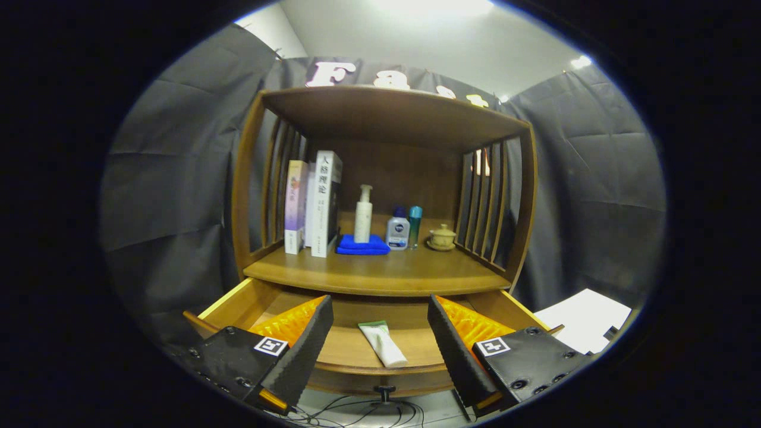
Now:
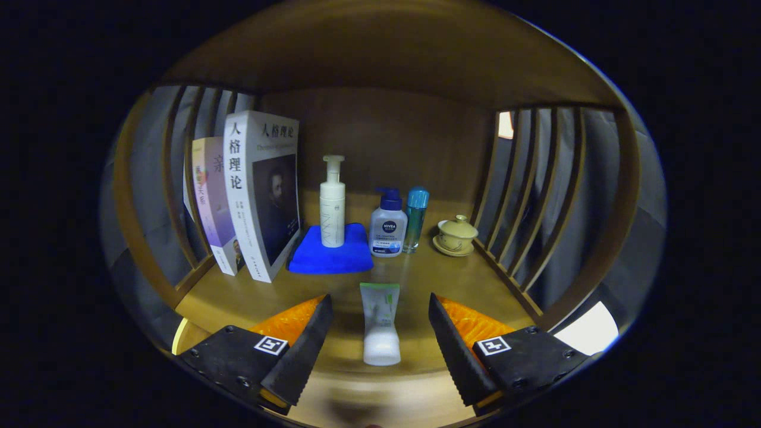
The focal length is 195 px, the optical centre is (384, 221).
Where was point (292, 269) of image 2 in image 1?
[338, 251]
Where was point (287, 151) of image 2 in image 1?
[338, 180]
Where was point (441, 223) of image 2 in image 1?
[431, 231]
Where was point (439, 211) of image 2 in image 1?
[429, 226]
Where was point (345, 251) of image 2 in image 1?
[371, 243]
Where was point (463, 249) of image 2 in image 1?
[447, 246]
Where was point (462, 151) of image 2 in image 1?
[443, 185]
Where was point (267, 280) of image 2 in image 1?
[323, 255]
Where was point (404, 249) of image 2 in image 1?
[408, 245]
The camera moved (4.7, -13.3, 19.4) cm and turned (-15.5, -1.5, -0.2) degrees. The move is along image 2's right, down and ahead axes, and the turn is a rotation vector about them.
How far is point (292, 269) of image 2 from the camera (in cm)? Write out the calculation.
Match in image 1: (338, 251)
Lens distortion: too large to triangulate
Depth by eye ≈ 27.3 cm
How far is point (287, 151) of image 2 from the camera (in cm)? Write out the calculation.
Match in image 1: (338, 180)
Lens distortion: too large to triangulate
Depth by eye ≈ 27.6 cm
